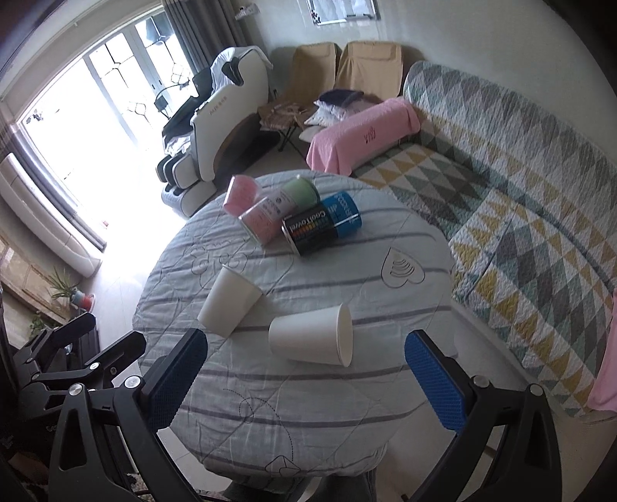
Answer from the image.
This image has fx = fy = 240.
1. what is the distance from camera to the spot at (433, 254) minus the distance to the spot at (213, 401)
1: 0.02 m 2: 0.05 m
2
2. Out of the spot at (317, 116) and the spot at (153, 221), which is closer in?
1: the spot at (153, 221) 2: the spot at (317, 116)
2
3. In terms of distance from the camera, does the spot at (175, 164) exceed the spot at (120, 224)?
1: No 2: Yes
1
